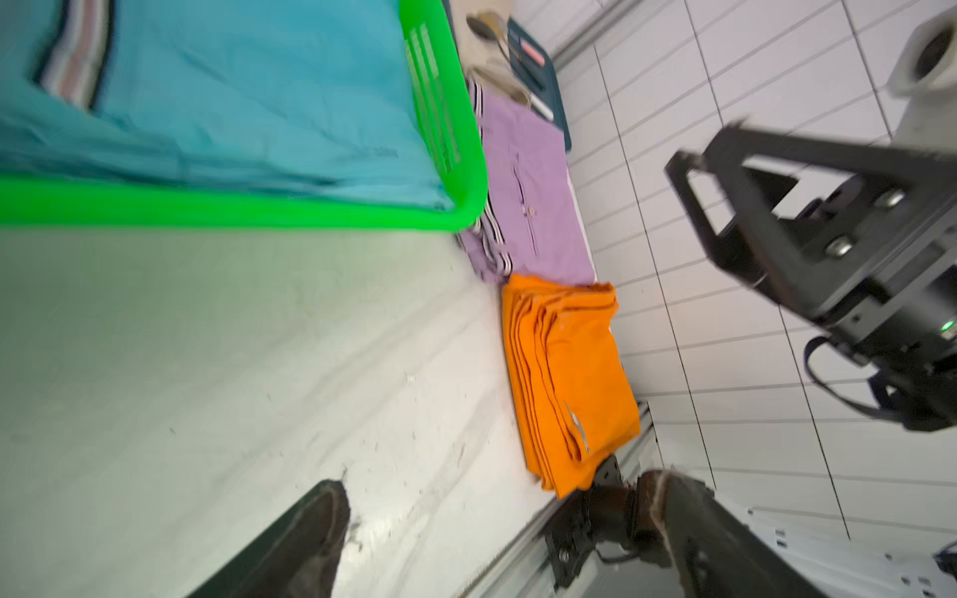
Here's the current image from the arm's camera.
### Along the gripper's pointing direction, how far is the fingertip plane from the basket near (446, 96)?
280 mm

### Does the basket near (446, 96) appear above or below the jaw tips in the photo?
Above

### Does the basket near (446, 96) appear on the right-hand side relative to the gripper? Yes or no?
No

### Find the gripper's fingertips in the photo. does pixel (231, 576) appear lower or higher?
Lower

